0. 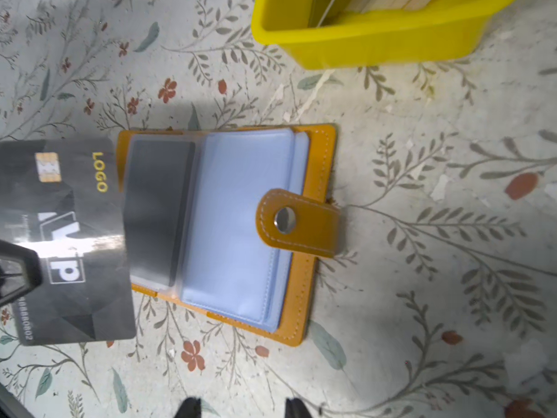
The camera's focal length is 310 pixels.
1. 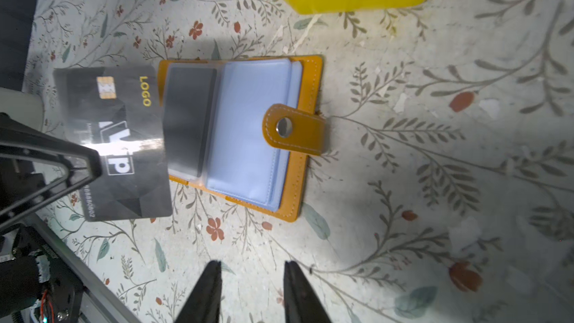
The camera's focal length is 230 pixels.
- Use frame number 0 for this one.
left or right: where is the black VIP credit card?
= left
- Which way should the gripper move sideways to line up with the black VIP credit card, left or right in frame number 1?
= left
